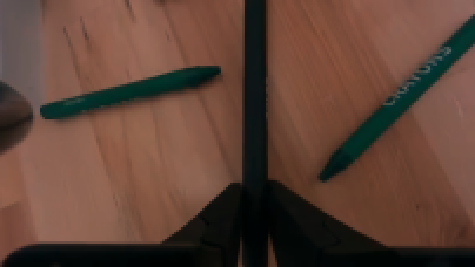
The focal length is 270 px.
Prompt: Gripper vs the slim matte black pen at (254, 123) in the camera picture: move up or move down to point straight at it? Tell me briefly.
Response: I'd say up.

